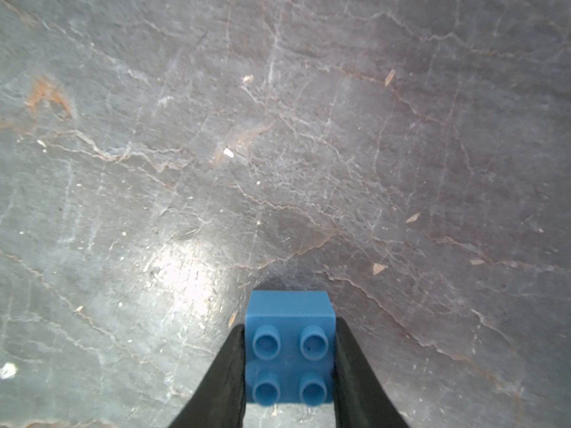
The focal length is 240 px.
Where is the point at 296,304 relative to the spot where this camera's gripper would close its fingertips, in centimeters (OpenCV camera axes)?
(0.3, -1.6, -0.5)

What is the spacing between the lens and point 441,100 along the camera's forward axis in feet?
0.311

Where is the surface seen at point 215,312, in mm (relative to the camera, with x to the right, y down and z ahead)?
(-30, 39, 104)

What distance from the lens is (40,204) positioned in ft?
0.323

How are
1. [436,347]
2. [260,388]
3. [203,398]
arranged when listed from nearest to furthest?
[203,398], [260,388], [436,347]

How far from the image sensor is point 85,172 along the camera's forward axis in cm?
9.7

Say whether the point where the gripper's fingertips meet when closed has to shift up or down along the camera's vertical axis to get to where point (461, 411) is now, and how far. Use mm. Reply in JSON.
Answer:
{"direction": "down", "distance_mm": 34}

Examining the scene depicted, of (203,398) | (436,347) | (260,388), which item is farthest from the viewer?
(436,347)

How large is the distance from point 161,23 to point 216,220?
2.92 inches

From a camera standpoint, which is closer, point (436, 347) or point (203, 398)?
point (203, 398)

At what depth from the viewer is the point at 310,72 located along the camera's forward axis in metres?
0.093

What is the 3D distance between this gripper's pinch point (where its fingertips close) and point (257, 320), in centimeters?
2.1

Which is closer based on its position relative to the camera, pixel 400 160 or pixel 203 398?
pixel 203 398

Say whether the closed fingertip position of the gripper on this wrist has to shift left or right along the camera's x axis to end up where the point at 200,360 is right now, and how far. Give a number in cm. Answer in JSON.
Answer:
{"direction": "left", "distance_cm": 3.8}

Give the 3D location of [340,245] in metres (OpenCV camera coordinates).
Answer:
(0.023, 0.012, 0.101)

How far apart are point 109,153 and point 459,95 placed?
0.143 m

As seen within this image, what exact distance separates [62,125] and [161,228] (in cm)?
5.4

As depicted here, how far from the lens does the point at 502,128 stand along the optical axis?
0.096 meters

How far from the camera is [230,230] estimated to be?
10.0cm

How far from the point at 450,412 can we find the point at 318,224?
0.326ft

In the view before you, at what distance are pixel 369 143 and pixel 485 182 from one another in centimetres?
5.1

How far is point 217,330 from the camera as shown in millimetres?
105

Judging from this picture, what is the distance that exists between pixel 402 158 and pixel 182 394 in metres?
0.134

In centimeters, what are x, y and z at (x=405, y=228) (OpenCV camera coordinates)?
(5.0, 0.6, 10.0)

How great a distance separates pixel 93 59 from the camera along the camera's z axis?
9.2 centimetres

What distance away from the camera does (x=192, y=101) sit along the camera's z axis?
0.309 ft
